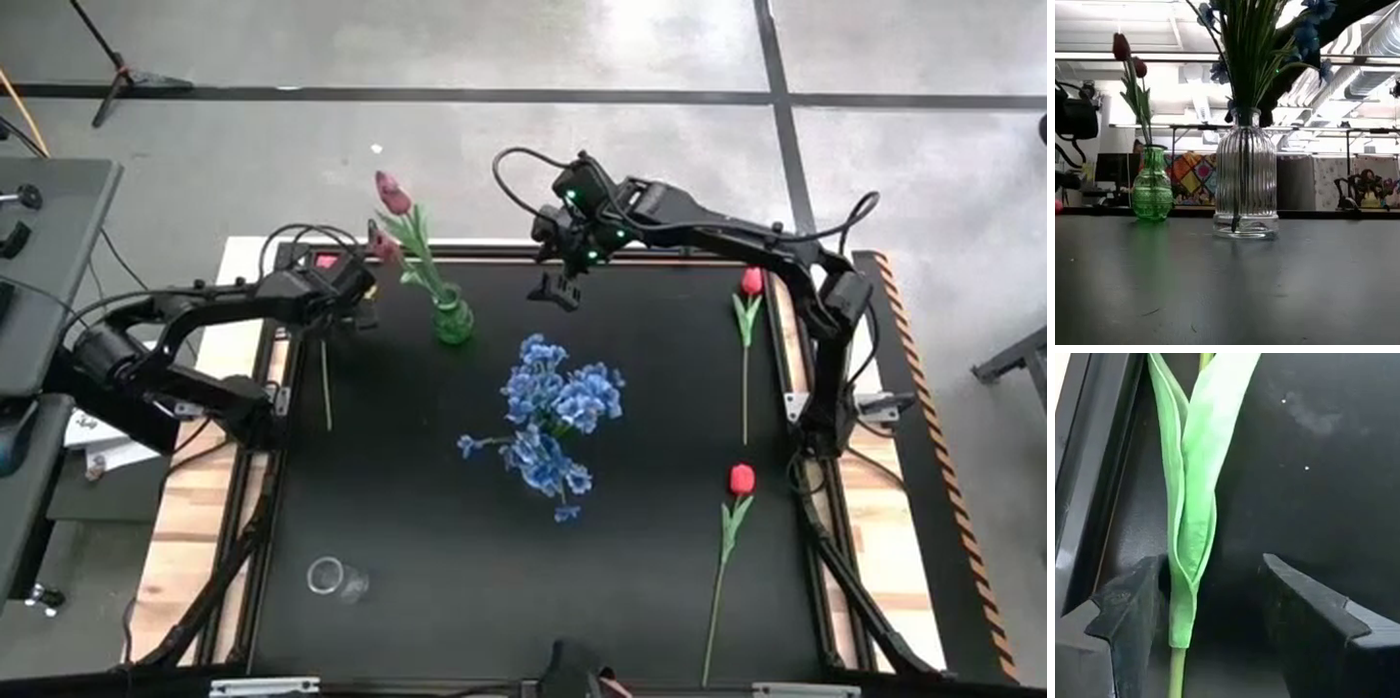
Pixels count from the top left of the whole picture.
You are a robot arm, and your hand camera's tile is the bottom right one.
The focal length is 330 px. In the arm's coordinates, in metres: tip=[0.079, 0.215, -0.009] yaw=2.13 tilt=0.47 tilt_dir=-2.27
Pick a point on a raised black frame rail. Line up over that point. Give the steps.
Raised black frame rail: at (1068, 483)
Going straight down, the gripper lands at: (1216, 571)
Gap right in the image ≈ -0.054 m
Gap up in the image ≈ 0.034 m
Image right, in the arm's axes = (cos(yaw), sin(yaw)) = (cos(2.13), sin(2.13)) = (-0.531, 0.848)
Image up, in the arm's axes = (-sin(yaw), cos(yaw)) = (-0.848, -0.531)
Move = gap right * image right + gap up * image up = -0.054 * (-0.531, 0.848) + 0.034 * (-0.848, -0.531) = (0.000, -0.064) m
Goal = tip + move = (0.079, 0.215) + (0.000, -0.064) = (0.079, 0.151) m
Length of the move = sqrt(0.000^2 + (-0.064)^2) = 0.064 m
Lined up before the move (within 0.02 m)? 0.064 >= 0.02, so no
